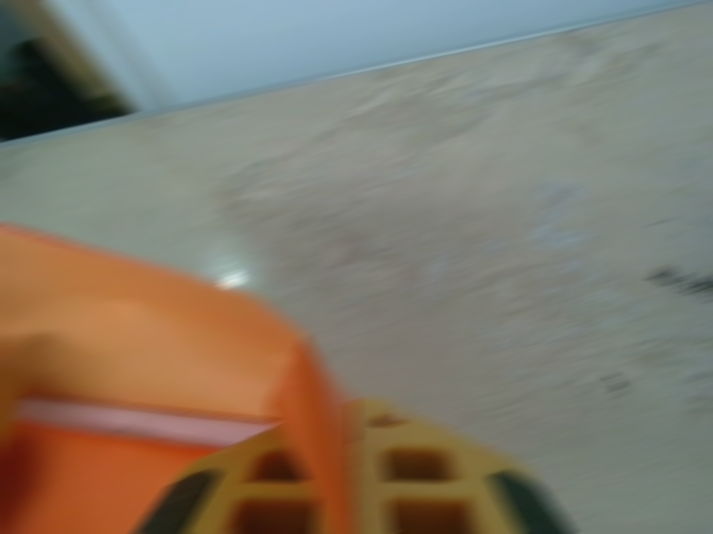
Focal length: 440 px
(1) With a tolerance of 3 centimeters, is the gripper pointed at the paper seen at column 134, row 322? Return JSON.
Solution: {"answer": false}
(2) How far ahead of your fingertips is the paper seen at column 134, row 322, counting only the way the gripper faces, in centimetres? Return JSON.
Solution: {"answer_cm": 1.9}
